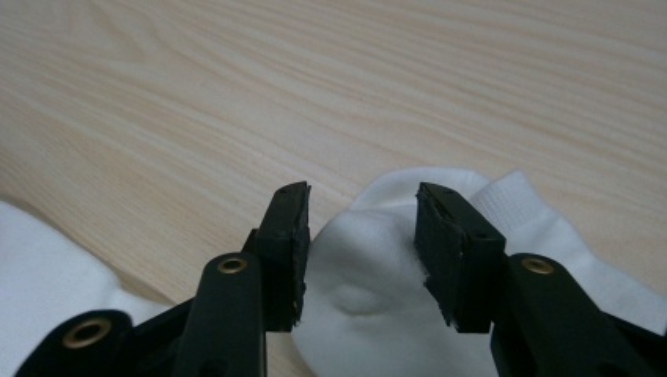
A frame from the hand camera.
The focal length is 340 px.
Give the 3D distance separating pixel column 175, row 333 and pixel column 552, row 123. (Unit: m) 0.164
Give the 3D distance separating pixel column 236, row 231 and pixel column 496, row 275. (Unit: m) 0.095
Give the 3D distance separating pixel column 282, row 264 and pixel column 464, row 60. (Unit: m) 0.150
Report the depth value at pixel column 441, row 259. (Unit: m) 0.080
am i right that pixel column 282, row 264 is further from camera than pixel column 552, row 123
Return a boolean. False
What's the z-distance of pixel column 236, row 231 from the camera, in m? 0.133
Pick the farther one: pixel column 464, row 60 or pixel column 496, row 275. pixel column 464, row 60
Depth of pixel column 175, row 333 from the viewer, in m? 0.060
